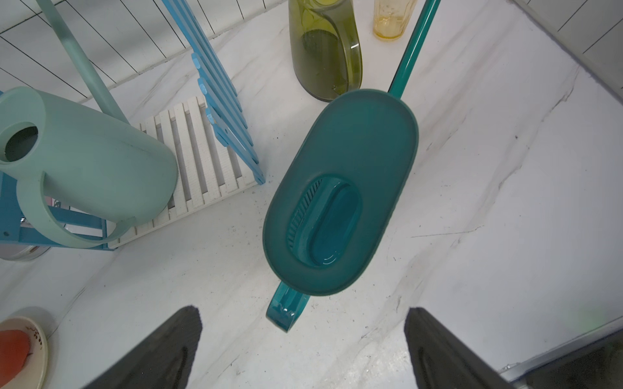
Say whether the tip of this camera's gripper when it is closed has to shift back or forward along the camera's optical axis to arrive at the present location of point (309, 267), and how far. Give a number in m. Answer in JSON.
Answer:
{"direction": "forward", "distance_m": 0.063}

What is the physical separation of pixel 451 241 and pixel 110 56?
74.9cm

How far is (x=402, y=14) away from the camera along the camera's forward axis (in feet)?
1.217

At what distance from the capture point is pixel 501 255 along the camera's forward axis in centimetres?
29.0

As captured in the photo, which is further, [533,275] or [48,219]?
[533,275]

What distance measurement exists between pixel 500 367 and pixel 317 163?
31.8cm

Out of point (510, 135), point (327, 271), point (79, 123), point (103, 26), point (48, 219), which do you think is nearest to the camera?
point (327, 271)

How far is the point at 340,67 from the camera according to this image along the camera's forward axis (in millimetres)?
328

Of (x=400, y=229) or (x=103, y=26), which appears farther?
(x=103, y=26)

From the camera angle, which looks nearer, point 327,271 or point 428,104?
point 327,271

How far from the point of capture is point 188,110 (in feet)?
1.429

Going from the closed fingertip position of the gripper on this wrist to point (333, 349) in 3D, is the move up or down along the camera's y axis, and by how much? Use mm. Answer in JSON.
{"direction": "down", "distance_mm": 142}

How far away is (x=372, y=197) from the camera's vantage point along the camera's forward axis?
0.165 meters

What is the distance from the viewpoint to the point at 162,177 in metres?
0.346

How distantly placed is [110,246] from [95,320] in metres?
0.110

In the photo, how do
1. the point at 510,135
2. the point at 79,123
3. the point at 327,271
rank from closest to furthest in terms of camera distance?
the point at 327,271 → the point at 79,123 → the point at 510,135

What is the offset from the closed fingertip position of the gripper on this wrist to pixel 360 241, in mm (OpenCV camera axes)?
(39, -19, 62)

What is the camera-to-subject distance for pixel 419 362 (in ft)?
0.295

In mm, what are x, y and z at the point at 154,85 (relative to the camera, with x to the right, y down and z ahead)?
(-339, -229, 490)

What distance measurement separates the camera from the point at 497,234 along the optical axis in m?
0.298

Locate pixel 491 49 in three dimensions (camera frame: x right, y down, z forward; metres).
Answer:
(0.327, -0.238, 0.382)

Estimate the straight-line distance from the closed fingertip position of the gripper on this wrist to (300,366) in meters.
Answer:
0.254

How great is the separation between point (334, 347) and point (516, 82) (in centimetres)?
48.0

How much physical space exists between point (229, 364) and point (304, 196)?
10.90 inches

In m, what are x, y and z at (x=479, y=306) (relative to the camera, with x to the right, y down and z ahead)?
(0.222, 0.134, 0.278)

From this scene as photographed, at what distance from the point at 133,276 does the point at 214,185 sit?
196mm

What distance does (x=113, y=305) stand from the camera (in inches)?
14.05
